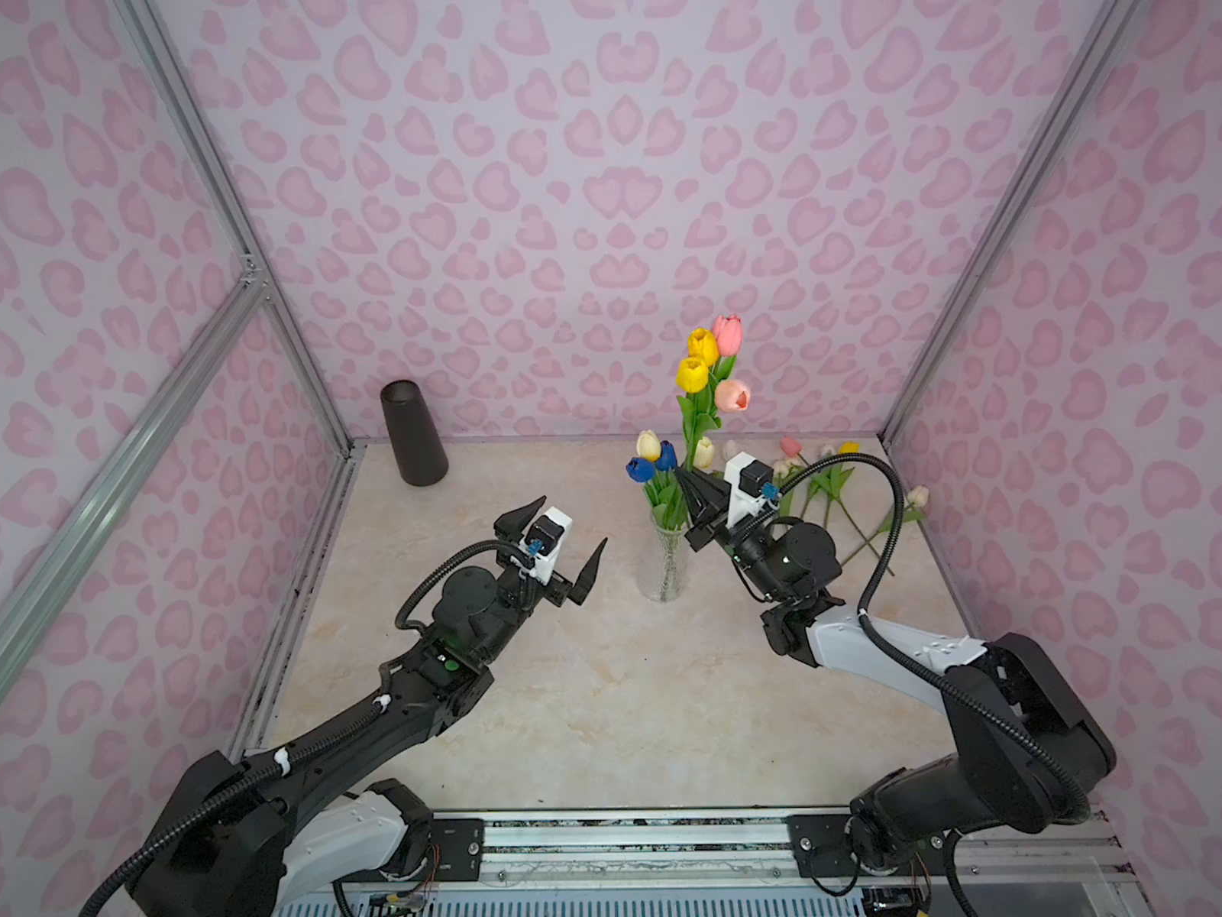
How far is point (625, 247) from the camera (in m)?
0.948
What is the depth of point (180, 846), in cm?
43.2
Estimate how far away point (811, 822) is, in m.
0.770
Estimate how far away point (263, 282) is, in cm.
93.2
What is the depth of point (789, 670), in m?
0.912
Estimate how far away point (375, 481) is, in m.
1.161
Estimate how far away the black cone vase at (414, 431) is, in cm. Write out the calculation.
Endpoints: (399, 377), (430, 485)
Physical size ≈ 22.6 cm
Size in the image = √((430 − 399)² + (485 − 377)²) = 112 px
Focal length ≈ 570 px
Depth = focal length × physical size / size in the image = 570 × 22.6 / 112 = 115.0 cm
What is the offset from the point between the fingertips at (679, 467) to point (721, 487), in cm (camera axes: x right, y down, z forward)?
4.7, 2.8, -4.0
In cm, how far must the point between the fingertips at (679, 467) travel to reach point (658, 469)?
6.9
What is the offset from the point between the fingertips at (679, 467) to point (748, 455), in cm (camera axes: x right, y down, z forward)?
6.5, -1.1, -9.7
